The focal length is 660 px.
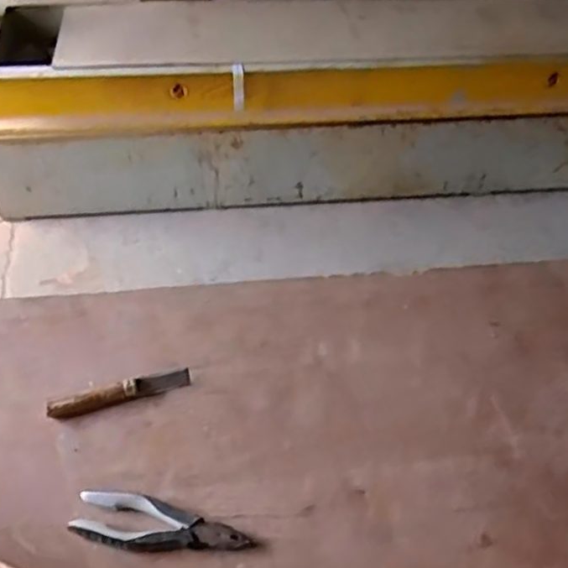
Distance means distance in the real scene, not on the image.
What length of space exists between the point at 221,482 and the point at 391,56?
57.03 inches

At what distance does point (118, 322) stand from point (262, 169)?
46.64 inches

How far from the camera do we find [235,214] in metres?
2.118

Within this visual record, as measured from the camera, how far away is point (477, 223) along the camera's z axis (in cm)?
217.3

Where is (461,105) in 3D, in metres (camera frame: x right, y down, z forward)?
(0.534, -0.539, 2.006)

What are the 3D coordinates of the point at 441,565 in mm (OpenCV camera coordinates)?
(178, 316, 734)

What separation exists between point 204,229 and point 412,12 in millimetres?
892

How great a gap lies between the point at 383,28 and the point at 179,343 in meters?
1.364

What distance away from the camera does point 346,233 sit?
2201mm

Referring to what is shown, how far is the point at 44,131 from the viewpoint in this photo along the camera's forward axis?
192.4 centimetres

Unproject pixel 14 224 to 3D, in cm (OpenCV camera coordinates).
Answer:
(-84.0, -18.5, 208.2)

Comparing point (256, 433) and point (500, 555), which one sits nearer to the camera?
point (500, 555)

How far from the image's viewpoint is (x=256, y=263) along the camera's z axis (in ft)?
7.161

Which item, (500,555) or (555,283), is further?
(555,283)

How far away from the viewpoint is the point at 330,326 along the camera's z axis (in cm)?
93.8

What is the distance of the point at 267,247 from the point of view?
217.6cm

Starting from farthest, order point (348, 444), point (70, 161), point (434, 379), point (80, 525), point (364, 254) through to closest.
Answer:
1. point (364, 254)
2. point (70, 161)
3. point (434, 379)
4. point (348, 444)
5. point (80, 525)

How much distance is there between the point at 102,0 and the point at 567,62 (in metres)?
1.375

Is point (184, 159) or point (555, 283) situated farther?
point (184, 159)

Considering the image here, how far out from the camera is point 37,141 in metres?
1.943

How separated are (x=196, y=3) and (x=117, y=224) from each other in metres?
0.719

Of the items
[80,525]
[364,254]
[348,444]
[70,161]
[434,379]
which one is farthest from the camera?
[364,254]

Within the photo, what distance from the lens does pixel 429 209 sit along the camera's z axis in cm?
215.0
